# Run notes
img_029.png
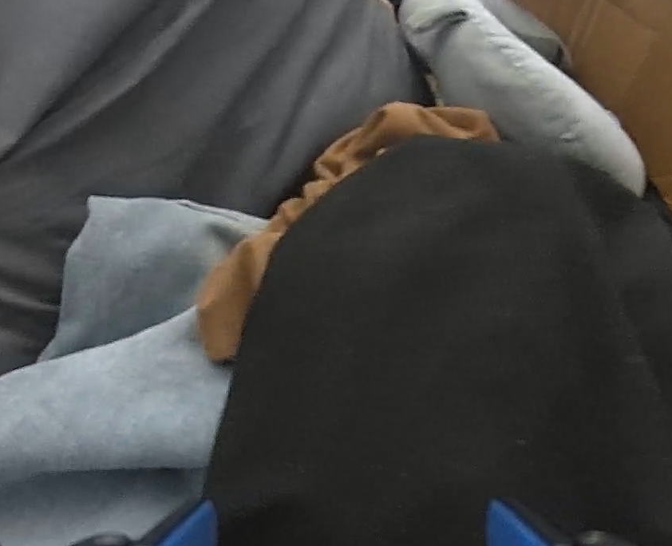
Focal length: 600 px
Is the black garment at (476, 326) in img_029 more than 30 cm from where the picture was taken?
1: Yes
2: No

2: No

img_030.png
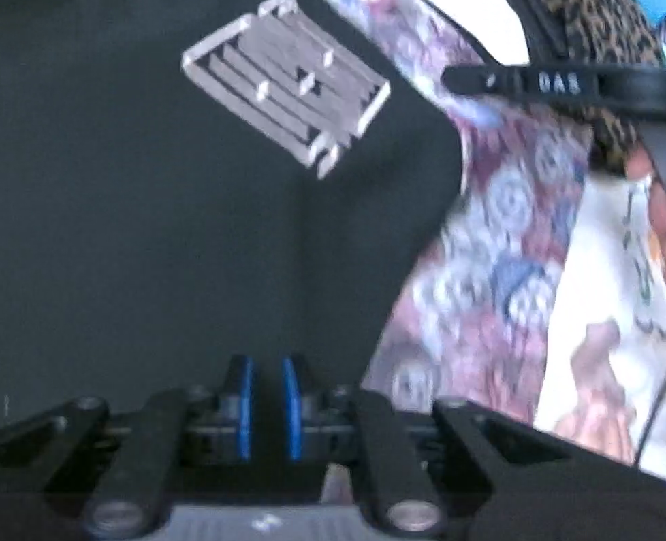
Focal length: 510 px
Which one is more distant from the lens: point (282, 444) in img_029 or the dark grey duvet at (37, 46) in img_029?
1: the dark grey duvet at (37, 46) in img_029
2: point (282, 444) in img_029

1: the dark grey duvet at (37, 46) in img_029

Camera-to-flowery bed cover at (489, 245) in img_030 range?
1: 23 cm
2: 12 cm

1: 23 cm

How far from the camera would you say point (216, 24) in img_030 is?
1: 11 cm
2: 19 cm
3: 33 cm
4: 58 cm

2: 19 cm

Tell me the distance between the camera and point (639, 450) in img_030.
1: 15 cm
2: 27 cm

2: 27 cm

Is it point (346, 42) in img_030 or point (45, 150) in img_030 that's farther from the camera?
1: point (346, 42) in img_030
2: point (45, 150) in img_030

1: point (346, 42) in img_030

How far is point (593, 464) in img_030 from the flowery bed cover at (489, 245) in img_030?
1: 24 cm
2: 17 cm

2: 17 cm

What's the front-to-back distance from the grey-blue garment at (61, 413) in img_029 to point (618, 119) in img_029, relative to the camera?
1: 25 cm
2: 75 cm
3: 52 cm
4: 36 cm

4: 36 cm

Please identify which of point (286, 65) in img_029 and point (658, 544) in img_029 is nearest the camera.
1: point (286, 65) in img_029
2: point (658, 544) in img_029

2: point (658, 544) in img_029

